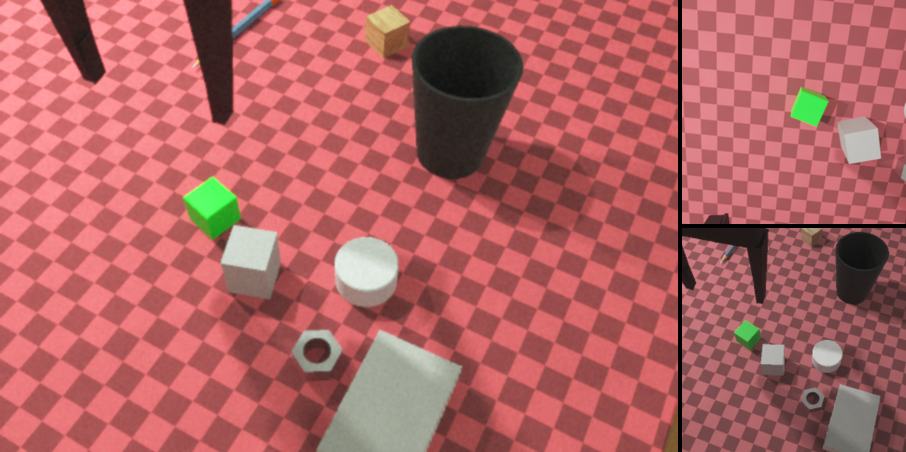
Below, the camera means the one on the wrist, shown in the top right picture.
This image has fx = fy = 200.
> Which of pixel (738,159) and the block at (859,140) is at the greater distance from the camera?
pixel (738,159)
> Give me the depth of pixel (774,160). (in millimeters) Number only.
271
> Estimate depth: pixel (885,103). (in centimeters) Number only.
25
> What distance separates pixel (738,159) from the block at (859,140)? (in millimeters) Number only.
158
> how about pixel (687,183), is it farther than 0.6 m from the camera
no
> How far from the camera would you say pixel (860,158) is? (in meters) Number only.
0.22
